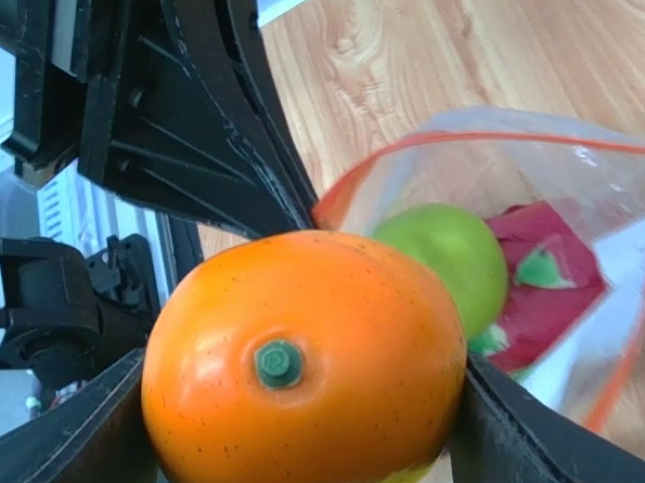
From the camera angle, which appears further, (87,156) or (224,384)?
(87,156)

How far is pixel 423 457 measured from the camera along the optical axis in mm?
116

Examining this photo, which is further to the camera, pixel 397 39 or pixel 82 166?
pixel 397 39

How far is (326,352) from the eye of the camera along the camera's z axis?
0.342 feet

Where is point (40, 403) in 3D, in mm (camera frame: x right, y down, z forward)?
(-242, 139, 583)

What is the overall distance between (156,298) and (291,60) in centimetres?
22.9

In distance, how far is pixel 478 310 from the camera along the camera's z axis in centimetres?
32.8

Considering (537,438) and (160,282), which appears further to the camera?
(160,282)

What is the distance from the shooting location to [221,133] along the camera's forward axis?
8.73 inches

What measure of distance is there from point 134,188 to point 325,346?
6.09 inches

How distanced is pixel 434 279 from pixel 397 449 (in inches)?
1.26

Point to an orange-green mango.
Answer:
(300, 379)

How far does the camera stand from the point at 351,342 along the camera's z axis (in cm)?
10.6

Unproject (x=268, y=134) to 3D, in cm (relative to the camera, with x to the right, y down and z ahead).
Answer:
(-1.8, -3.4, 22.7)

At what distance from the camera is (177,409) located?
10.8 centimetres

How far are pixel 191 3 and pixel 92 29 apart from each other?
27 mm

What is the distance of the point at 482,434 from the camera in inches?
4.42

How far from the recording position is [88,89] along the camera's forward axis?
0.211m
